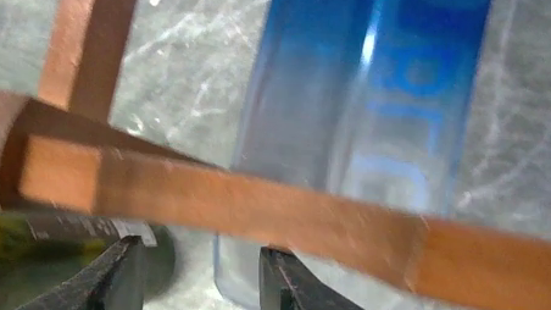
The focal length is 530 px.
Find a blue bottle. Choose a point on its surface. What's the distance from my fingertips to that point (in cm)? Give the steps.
Where the fingertips would meet: at (202, 251), depth: about 14.9 cm
Blue bottle: at (359, 95), depth: about 18.1 cm
Forward = object depth - fingertip depth = 18.1 - 14.9 = 3.2 cm
Right of the fingertips: about 5.2 cm
Down from the fingertips: about -4.9 cm
Total distance = sqrt(forward^2 + right^2 + down^2) = sqrt(3.2^2 + 5.2^2 + (-4.9)^2) = 7.8 cm
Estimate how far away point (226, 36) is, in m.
0.40
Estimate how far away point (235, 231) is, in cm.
13.1
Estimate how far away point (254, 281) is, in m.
0.20
